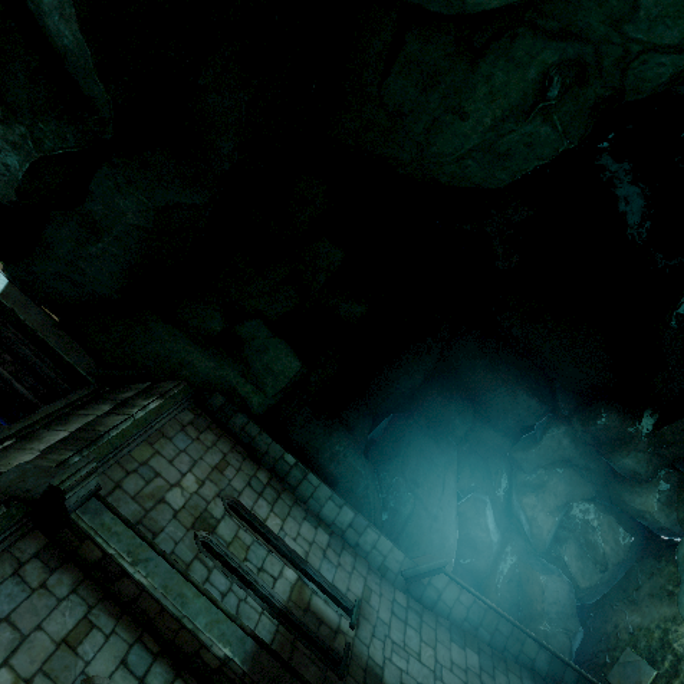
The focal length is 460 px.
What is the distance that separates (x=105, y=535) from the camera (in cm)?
610

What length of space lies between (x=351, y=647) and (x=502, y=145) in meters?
8.81

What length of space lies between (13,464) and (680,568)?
10.8m

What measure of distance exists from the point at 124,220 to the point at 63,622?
5.32 m

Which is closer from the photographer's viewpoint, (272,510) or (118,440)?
(118,440)

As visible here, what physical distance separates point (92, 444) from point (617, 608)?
1649 cm

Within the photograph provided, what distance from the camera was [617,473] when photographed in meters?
17.1

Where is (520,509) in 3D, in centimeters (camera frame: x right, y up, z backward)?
(616, -570, -1682)

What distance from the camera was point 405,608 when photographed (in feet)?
31.5

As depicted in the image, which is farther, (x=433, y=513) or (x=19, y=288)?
(x=433, y=513)

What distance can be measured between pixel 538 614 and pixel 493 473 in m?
4.37

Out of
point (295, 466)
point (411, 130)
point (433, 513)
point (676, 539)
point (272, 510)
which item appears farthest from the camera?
point (676, 539)

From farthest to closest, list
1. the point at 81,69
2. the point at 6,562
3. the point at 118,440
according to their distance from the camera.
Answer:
the point at 118,440
the point at 6,562
the point at 81,69

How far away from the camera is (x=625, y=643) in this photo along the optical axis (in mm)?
14623

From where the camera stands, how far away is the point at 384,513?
45.2 ft

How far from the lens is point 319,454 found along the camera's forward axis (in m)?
11.3

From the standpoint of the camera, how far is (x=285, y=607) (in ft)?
25.7

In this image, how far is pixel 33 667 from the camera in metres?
5.19

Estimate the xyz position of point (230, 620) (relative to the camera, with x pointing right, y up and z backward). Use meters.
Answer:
(-1.50, -3.66, -6.43)

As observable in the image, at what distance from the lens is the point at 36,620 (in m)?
5.48

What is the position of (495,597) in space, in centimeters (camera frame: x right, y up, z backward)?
(502, -833, -1628)

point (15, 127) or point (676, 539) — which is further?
point (676, 539)

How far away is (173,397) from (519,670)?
8.85 meters
